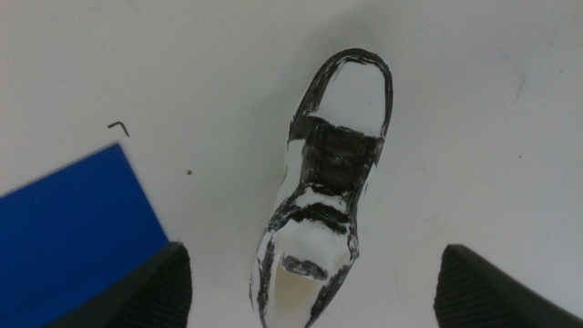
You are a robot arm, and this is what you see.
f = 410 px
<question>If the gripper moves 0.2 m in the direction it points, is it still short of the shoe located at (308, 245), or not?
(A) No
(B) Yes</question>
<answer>(A)</answer>
